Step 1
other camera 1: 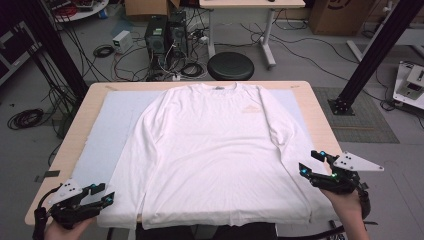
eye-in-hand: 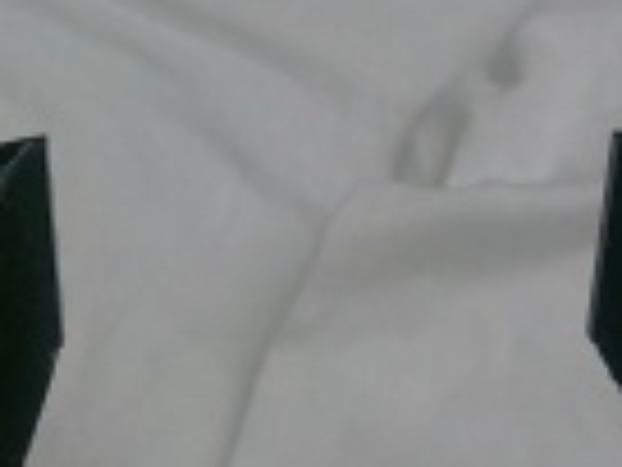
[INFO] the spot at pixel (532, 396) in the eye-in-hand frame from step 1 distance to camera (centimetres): 20.8
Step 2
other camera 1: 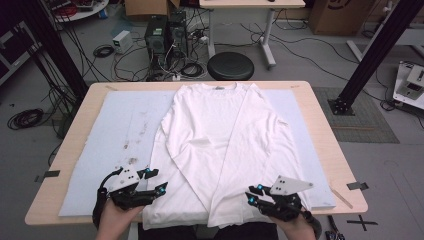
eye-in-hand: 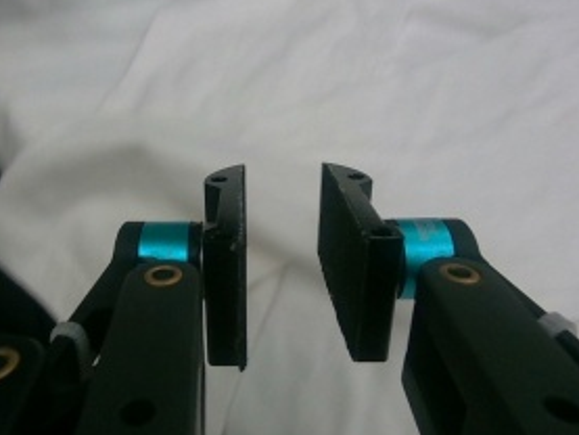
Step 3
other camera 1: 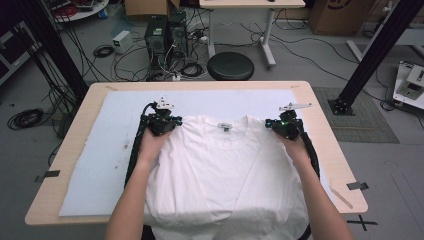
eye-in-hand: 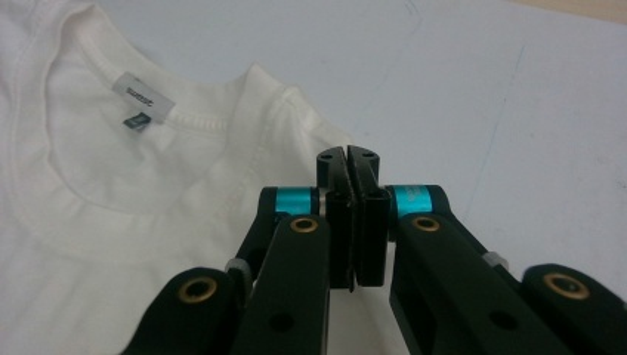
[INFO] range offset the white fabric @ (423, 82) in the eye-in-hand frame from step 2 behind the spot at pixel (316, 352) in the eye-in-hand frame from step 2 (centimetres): 8.0
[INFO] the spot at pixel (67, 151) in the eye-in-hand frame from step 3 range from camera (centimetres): 19.0
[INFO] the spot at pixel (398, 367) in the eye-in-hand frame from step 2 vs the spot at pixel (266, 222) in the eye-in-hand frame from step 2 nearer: spot at pixel (398, 367) in the eye-in-hand frame from step 2
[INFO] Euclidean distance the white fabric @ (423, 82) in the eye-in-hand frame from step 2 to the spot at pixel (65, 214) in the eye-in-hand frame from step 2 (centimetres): 17.4
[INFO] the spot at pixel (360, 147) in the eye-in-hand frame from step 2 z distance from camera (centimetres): 19.8
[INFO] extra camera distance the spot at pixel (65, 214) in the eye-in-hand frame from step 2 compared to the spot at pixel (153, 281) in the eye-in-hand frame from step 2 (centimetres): 10.7
